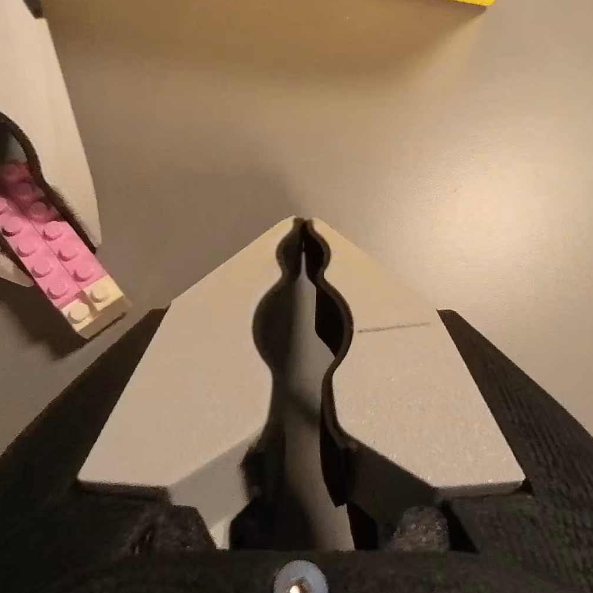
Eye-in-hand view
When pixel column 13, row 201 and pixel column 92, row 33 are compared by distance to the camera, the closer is pixel column 13, row 201.
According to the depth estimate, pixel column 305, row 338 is 15.3 cm from the camera.
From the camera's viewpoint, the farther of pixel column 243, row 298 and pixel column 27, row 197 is pixel column 27, row 197.
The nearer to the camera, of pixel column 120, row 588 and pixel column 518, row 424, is pixel column 120, row 588.
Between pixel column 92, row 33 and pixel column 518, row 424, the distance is 19.6 cm.
